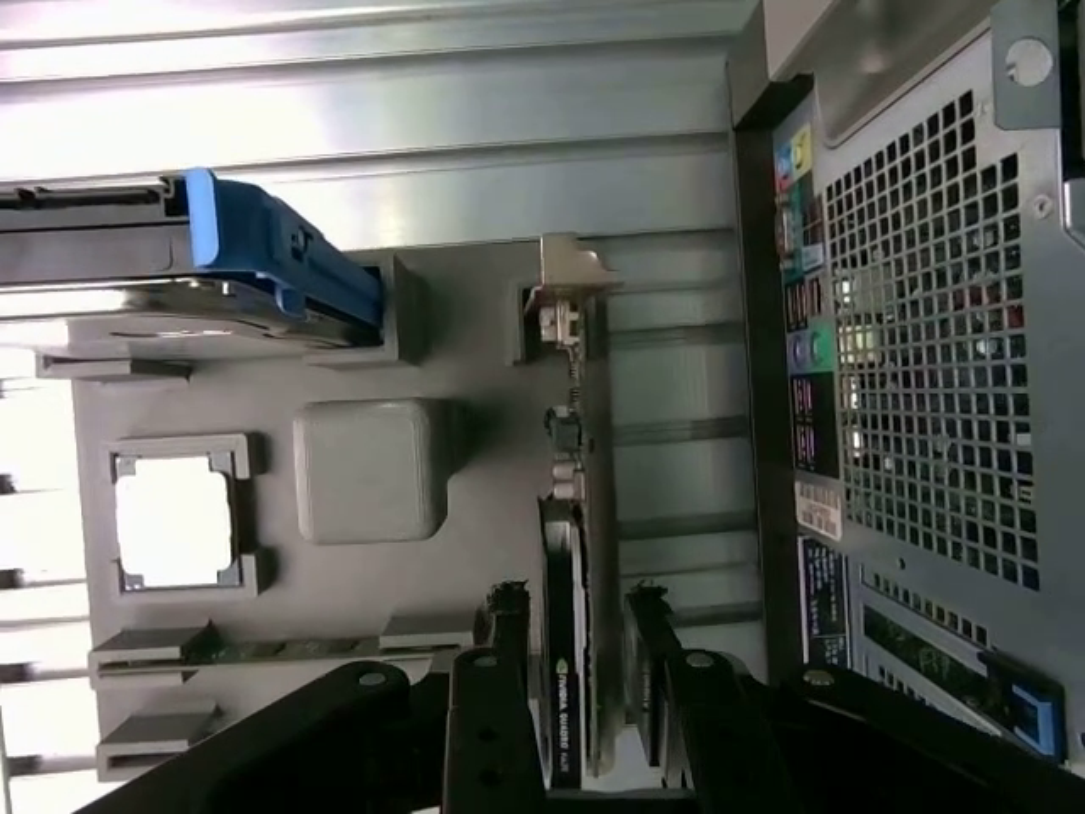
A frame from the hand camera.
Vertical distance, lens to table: 27.9cm
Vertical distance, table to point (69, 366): 5.1cm
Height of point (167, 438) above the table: 2.2cm
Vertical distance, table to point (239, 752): 19.9cm
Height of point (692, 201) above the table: 0.0cm
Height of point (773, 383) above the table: 1.6cm
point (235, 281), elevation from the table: 15.0cm
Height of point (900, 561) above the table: 8.6cm
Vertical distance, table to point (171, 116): 0.0cm
